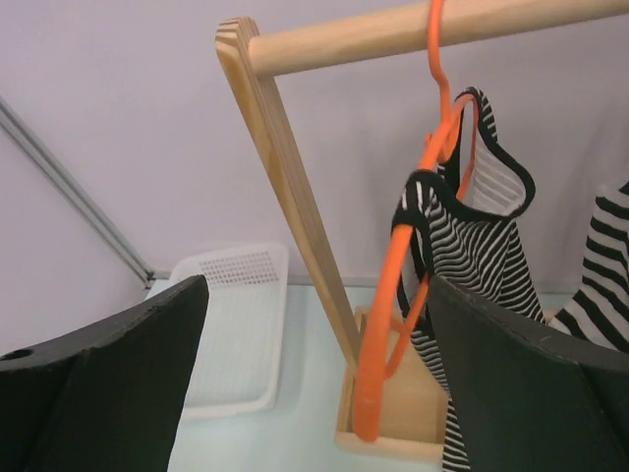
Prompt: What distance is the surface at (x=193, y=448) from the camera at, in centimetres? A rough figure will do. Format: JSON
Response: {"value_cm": 66}

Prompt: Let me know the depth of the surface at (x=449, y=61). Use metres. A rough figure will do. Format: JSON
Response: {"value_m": 0.48}

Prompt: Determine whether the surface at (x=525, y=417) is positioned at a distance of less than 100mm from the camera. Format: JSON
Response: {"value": true}

